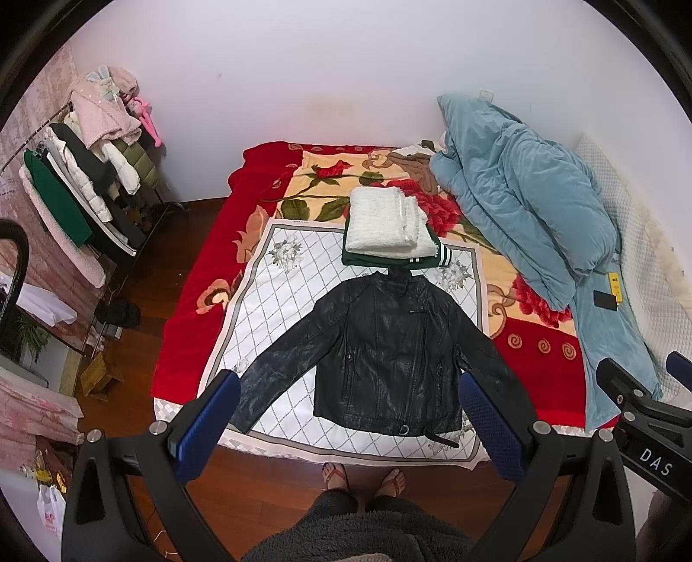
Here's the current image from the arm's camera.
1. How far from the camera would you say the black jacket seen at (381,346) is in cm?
~75.3 centimetres.
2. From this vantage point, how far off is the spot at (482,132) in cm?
~89.4 centimetres.
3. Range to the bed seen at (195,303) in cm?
~78.8 centimetres.
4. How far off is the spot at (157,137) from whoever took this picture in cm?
~112.9 centimetres.
